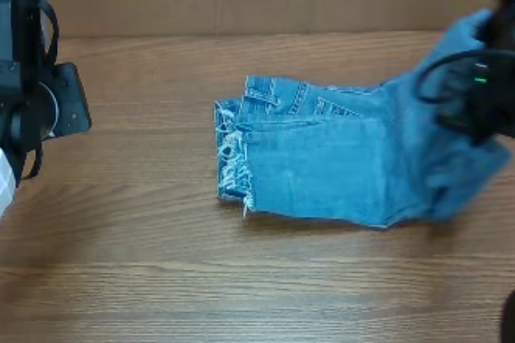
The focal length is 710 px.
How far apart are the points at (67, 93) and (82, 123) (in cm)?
3.2
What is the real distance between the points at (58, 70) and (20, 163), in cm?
16.8
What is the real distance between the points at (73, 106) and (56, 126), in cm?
2.6
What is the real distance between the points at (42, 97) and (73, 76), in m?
0.059
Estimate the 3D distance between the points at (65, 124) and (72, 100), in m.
0.025
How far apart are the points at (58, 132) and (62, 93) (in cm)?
3.8
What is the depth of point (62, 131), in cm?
70.8
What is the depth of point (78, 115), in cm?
70.3
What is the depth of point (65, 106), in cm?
70.0
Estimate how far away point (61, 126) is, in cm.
70.6
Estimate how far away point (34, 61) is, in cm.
59.9
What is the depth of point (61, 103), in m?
0.699
